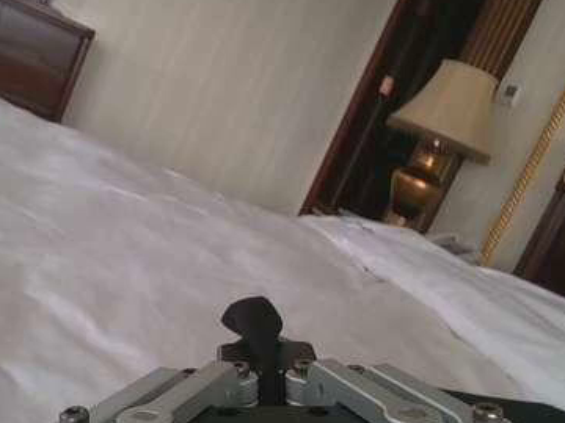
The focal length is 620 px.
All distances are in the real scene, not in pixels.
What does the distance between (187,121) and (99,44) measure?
2.080ft

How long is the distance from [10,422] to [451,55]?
365.9 centimetres

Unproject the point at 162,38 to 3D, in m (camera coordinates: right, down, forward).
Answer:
(-0.652, -0.939, 3.309)

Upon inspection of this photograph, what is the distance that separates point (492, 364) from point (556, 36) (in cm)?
195.0

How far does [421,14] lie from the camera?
364.5 cm

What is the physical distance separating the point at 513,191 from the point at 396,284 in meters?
1.348

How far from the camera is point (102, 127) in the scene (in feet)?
10.912

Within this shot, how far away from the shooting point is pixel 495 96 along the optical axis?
273.4 centimetres

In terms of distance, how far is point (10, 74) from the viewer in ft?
8.627

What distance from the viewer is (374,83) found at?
12.136ft

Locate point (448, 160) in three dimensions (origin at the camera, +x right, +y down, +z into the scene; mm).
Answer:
(679, -211, 2630)

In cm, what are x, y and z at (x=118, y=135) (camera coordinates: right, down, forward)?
(-91.0, -42.1, 336.7)

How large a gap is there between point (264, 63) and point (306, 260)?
104.65 inches

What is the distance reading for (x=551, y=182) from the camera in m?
2.325

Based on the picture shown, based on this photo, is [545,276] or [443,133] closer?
[545,276]

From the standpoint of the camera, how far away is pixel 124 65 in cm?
327.3

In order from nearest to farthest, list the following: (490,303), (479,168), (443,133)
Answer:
(490,303) → (443,133) → (479,168)

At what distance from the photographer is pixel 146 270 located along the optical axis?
2.117 feet

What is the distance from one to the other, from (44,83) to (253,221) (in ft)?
5.989

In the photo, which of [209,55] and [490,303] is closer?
[490,303]

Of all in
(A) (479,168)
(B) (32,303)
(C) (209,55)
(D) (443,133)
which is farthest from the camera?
(C) (209,55)

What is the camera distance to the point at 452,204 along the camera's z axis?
2738 mm

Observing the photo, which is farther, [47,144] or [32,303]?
[47,144]
